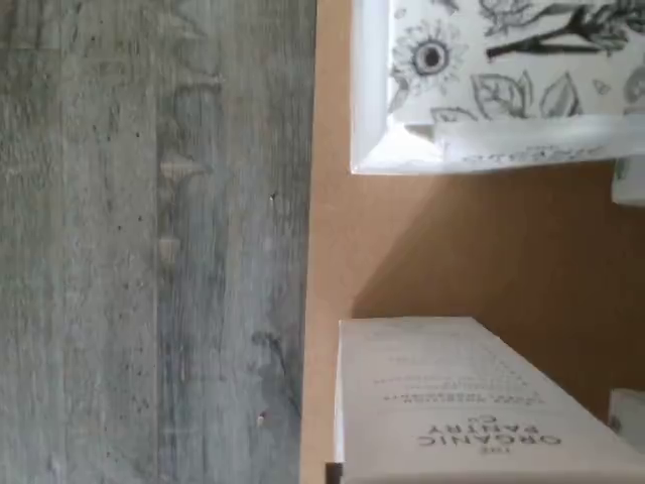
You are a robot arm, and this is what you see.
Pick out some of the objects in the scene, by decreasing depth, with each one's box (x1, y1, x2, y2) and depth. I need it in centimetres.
- brown cardboard sheet: [301, 0, 645, 484], 29.6 cm
- white floral box: [352, 0, 645, 174], 11.0 cm

